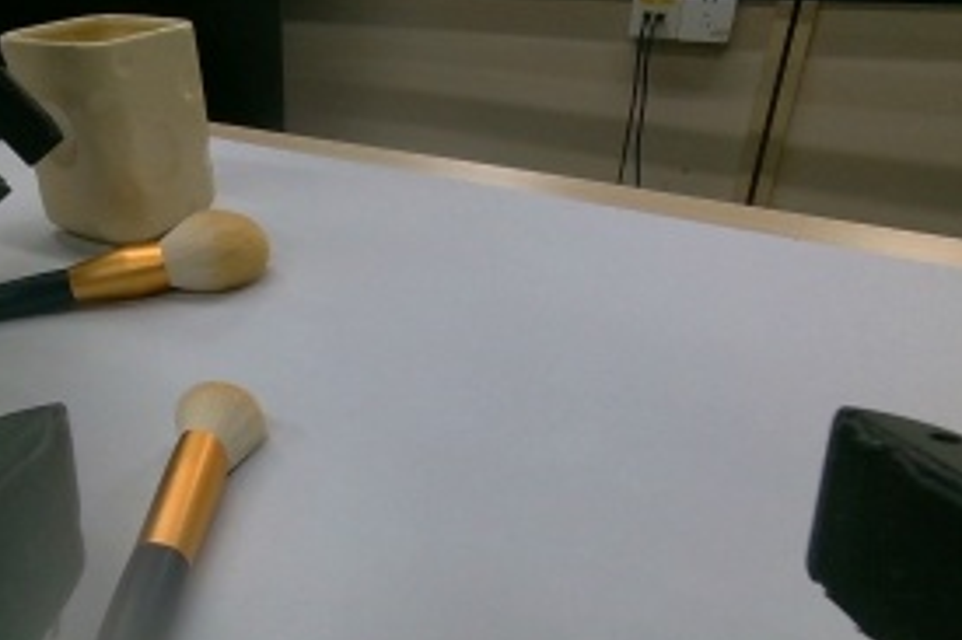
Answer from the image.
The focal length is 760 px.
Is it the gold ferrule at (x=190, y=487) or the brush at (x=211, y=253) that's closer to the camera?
the gold ferrule
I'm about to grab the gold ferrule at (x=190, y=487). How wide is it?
about 0.7 inches
